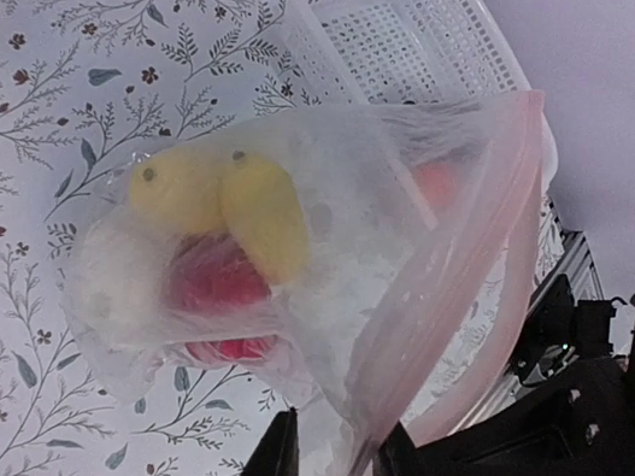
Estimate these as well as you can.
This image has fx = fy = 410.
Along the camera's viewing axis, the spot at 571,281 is 63 cm out.
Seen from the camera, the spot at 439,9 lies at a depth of 46 cm.
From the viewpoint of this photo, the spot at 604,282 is 68 cm away.
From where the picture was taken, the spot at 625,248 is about 61 cm away.
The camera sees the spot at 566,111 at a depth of 56 cm.
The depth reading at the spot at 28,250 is 29 cm.
